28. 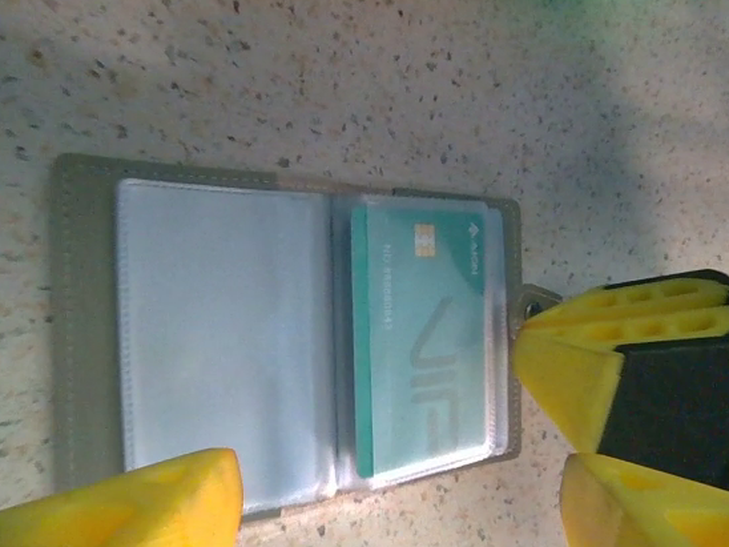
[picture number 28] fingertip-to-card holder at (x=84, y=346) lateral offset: left by 81 millimeters
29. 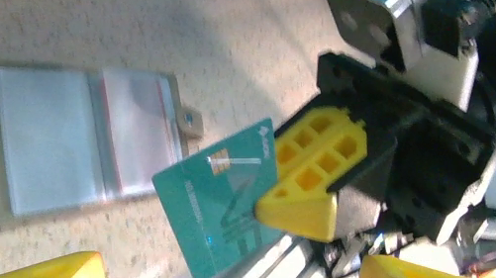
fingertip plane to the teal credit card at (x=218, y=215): 70 millimeters
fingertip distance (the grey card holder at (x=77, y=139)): 205 millimeters
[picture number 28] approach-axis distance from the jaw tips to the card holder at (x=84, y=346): 43 millimeters
